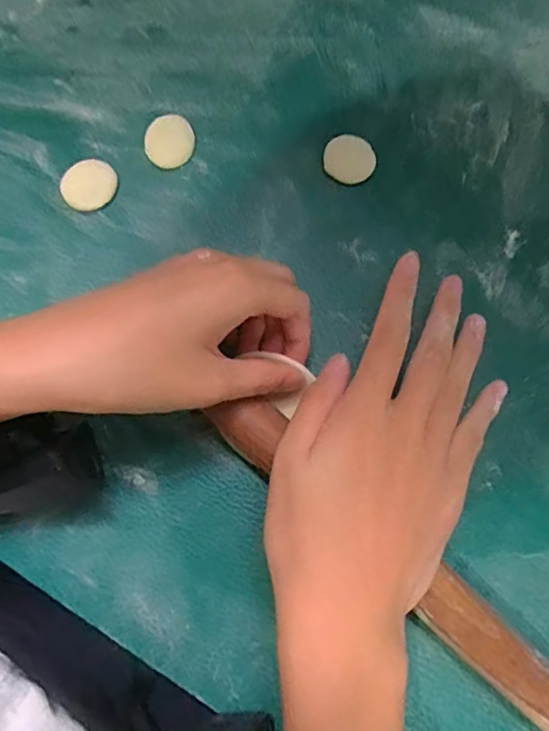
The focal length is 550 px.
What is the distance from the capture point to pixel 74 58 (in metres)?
0.323

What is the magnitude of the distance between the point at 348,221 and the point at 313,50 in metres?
0.108

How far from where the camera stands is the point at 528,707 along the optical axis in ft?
0.779

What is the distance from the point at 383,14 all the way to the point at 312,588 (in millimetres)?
319

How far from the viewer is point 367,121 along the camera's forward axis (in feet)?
1.033

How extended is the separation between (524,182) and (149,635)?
309 mm

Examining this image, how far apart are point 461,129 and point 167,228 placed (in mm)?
176

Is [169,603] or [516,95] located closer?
[169,603]

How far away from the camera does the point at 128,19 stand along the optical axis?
0.327m

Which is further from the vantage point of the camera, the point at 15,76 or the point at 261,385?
the point at 15,76

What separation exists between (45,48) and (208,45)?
9.6cm

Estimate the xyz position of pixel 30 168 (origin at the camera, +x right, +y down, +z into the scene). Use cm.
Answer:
(-13.8, -11.2, 31.3)

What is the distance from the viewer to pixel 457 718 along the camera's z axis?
25.8 centimetres

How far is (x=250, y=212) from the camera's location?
30.6 cm

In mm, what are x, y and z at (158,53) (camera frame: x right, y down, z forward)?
(-68, -183, 323)

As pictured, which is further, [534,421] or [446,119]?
[446,119]

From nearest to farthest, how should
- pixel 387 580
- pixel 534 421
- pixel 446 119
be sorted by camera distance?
1. pixel 387 580
2. pixel 534 421
3. pixel 446 119

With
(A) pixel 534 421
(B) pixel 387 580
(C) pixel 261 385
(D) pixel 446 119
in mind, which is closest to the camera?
(B) pixel 387 580

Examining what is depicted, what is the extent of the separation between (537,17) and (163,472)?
0.340 meters

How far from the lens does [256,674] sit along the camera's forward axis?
0.860 ft

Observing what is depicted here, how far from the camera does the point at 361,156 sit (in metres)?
0.302

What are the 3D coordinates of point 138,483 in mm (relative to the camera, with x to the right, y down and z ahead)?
(-69, 60, 282)

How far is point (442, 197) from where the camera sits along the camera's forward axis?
1.012ft
